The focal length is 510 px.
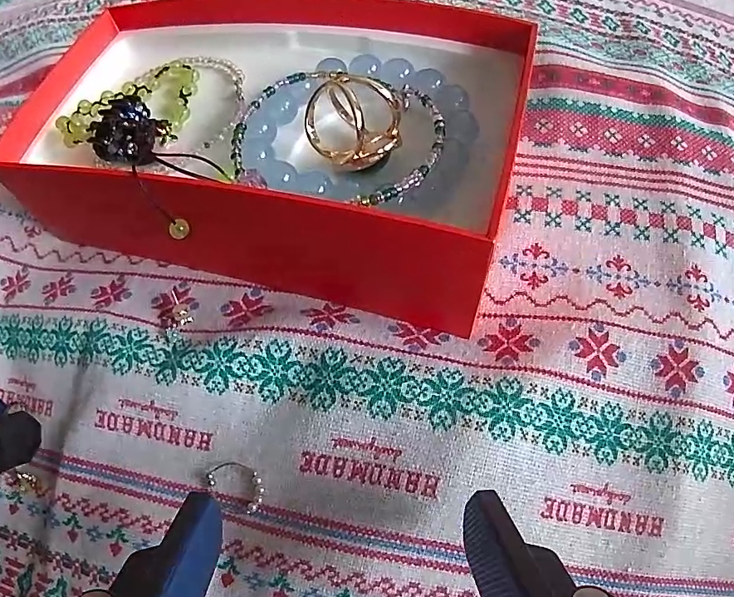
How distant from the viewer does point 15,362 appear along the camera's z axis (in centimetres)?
19.8

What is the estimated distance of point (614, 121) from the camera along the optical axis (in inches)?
8.50

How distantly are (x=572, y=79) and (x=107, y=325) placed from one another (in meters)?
0.242

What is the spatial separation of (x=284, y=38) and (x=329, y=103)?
0.050 meters

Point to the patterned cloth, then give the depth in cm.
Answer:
(693, 392), 15.7 cm

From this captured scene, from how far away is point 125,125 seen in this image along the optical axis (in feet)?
0.556

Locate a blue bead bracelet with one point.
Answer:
(277, 142)

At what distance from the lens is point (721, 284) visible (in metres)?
0.175

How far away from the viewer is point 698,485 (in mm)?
146

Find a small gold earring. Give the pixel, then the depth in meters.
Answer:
(177, 313), 0.189 meters

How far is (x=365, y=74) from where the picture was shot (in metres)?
0.182

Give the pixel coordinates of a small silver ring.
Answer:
[237, 480]

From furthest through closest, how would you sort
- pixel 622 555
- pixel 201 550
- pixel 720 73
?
pixel 720 73, pixel 622 555, pixel 201 550

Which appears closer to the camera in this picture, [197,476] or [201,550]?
[201,550]

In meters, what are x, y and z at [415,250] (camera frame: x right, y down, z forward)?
(0.013, -0.013, 0.141)

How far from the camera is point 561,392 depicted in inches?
6.41

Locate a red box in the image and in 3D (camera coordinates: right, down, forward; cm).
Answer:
[277, 244], at (-2.9, -1.8, 16.5)

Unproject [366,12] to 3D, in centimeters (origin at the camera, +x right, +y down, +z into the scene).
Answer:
(0.1, -11.7, 18.5)

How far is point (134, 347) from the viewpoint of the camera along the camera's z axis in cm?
18.5

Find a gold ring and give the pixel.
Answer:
(352, 122)

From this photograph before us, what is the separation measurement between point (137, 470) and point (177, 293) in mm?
75

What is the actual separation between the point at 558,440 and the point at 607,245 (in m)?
0.084

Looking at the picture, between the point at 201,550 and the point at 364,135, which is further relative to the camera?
the point at 364,135
